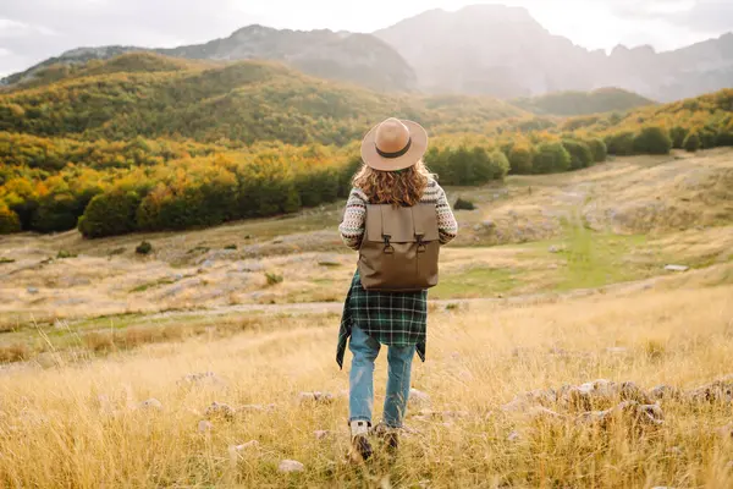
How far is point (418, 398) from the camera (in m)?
5.109
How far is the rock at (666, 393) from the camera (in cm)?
400.8
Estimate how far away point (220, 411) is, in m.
4.645
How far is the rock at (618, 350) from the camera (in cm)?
747.1
